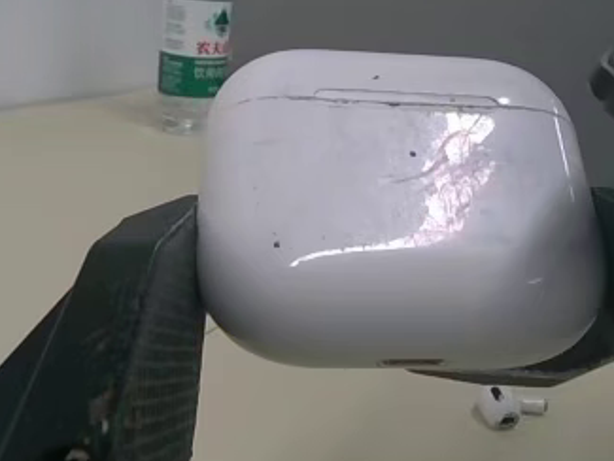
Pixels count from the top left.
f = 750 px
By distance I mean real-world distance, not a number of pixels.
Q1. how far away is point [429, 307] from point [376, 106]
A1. Somewhere around 28 millimeters.

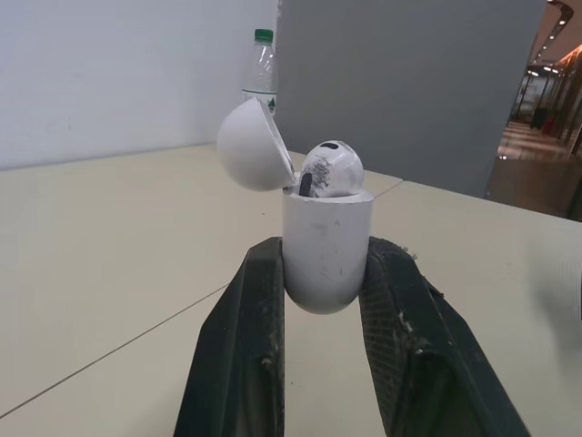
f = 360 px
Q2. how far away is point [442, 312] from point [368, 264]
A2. Somewhere around 21 millimeters.

